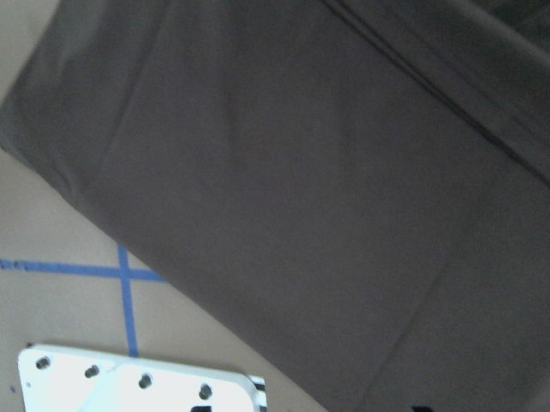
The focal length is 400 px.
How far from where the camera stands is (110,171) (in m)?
0.349

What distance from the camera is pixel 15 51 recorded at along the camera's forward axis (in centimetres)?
37.2

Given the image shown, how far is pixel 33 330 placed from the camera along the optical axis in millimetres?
401

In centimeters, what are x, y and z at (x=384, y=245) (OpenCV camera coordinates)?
(7.8, 2.9, 28.6)

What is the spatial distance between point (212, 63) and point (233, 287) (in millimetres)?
177

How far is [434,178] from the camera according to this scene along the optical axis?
270mm

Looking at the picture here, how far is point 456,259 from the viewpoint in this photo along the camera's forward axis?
0.891 feet

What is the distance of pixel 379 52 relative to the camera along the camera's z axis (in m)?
0.272

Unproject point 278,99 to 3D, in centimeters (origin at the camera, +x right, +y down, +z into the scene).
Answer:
(0.1, -7.9, 29.7)

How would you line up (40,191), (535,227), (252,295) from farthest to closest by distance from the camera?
(40,191)
(252,295)
(535,227)

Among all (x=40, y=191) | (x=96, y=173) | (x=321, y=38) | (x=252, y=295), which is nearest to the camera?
(x=321, y=38)

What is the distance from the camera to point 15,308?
1.331 ft

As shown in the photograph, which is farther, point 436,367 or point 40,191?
point 40,191

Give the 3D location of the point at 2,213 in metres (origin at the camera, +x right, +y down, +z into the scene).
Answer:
(-0.277, 0.009, 0.401)

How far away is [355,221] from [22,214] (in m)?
0.325

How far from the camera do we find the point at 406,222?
28.0 cm

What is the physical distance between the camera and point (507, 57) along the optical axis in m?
0.243

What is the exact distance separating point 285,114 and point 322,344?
179mm

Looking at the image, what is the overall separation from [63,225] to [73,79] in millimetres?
135

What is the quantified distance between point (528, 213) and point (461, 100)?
84 millimetres

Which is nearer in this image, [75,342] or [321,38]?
[321,38]

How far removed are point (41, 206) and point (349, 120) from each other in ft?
0.994

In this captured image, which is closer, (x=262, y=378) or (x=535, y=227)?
(x=535, y=227)
